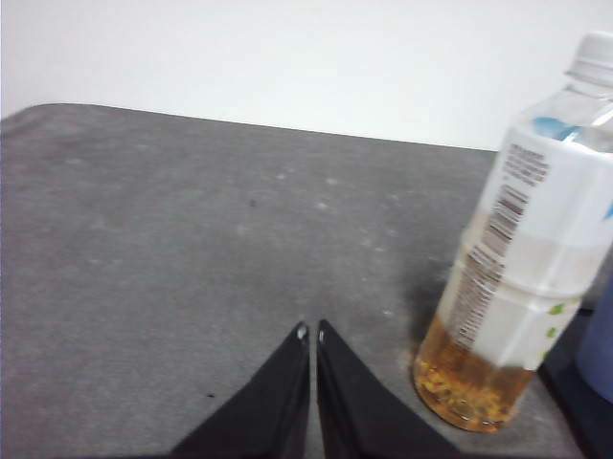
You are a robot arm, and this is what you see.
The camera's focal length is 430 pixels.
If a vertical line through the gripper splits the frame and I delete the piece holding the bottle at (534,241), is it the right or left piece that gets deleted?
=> right
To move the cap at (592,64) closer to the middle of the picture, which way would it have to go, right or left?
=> left
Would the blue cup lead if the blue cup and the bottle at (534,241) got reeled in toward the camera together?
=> no
